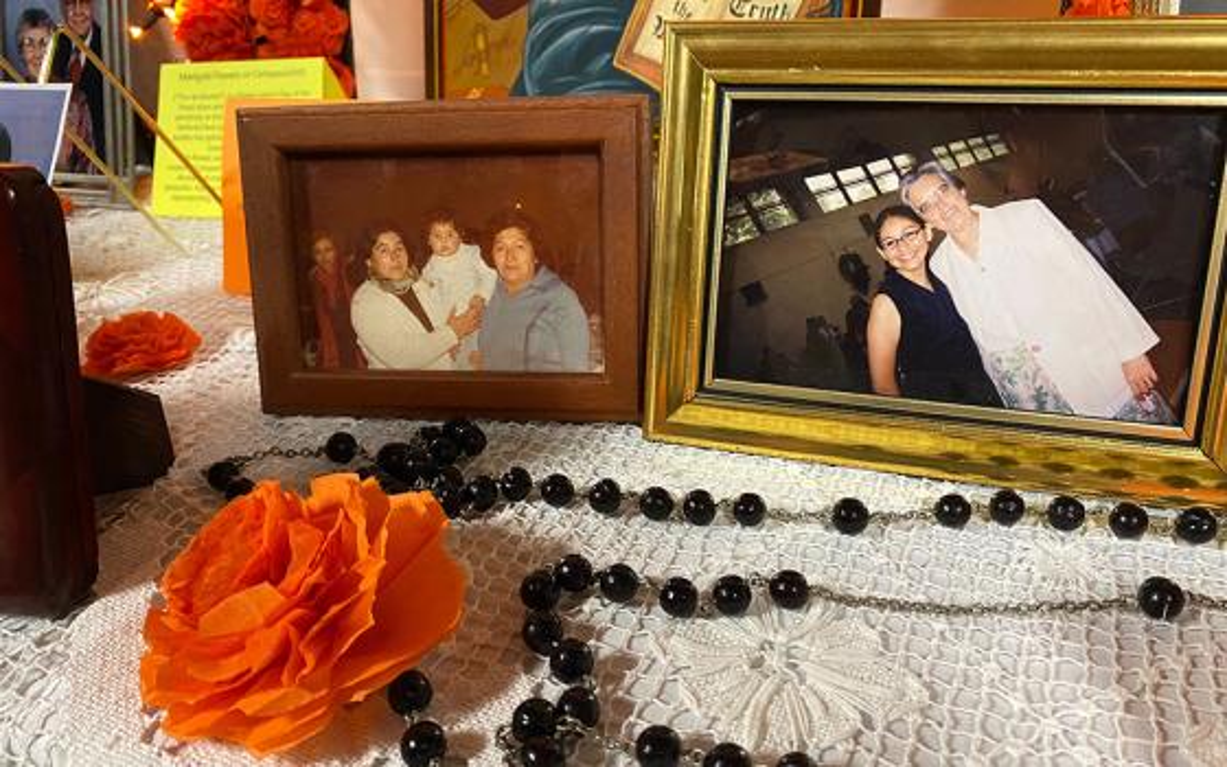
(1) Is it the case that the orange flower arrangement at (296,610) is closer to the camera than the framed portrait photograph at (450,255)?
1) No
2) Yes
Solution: 2) Yes
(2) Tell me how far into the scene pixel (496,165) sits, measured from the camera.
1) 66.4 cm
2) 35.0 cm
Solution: 1) 66.4 cm
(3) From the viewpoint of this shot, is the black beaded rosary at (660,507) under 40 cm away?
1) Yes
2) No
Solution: 2) No
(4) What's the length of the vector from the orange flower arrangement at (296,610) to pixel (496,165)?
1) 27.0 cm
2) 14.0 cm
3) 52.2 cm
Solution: 1) 27.0 cm
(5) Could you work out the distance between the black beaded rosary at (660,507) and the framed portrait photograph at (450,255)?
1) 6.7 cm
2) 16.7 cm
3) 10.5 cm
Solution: 2) 16.7 cm
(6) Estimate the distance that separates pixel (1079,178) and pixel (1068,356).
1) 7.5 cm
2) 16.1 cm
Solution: 1) 7.5 cm
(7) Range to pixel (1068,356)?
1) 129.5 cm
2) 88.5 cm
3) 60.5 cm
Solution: 3) 60.5 cm
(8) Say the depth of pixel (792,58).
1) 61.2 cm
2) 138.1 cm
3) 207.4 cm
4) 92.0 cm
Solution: 1) 61.2 cm
